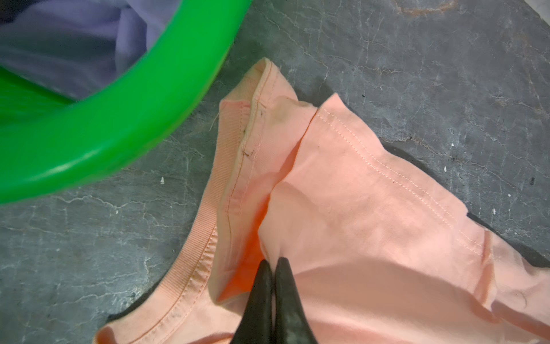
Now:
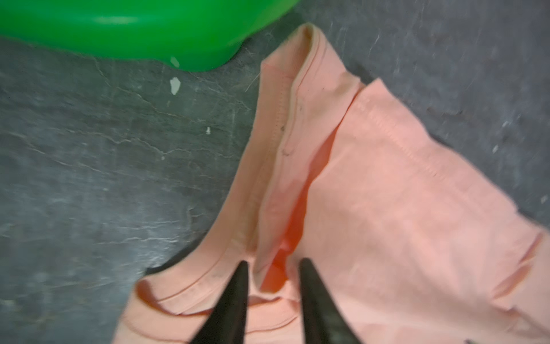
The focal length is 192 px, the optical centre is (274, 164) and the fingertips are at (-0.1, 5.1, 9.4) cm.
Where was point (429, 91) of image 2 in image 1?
[379, 121]
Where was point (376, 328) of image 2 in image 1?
out of view
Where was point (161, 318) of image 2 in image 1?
out of view
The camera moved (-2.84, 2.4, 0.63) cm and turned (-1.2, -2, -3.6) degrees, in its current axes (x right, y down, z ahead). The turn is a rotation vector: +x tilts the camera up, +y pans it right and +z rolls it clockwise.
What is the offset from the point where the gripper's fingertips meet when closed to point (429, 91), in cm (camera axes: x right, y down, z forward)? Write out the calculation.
Match in image 1: (379, 121)
Lens distortion: small
Without the rotation = (379, 121) rotated by (1.2, 2, 3.6) degrees = (391, 123)
Parallax in x = 391 - 429 = -38 px
Pixels from centre = 391 - 274 = 117 px
Depth = (focal length * move right - pixels from centre * move ahead) / parallax = (192 * (-2.84) - 117 * 0.63) / (-38) = (-545.28 - 73.71) / (-38) = -618.99 / (-38) = 16.3 cm
Right of the camera ≈ 13.1 cm
Down from the camera ≈ -5.7 cm
Offset = (right, down, depth) - fingertips = (13.1, -5.7, 16.3) - (-0.1, 5.1, 9.4) = (13.2, -10.8, 6.9) cm
Between the fingers? no
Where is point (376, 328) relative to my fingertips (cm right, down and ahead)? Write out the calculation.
Match in image 1: out of view, so can't triangulate
Depth by eye ≈ 12.8 cm
Right of the camera ≈ 6.8 cm
Down from the camera ≈ 10.3 cm
Offset = (right, down, depth) - fingertips = (6.8, 10.3, 12.8) - (-0.1, 5.1, 9.4) = (6.9, 5.2, 3.4) cm
Between the fingers? no
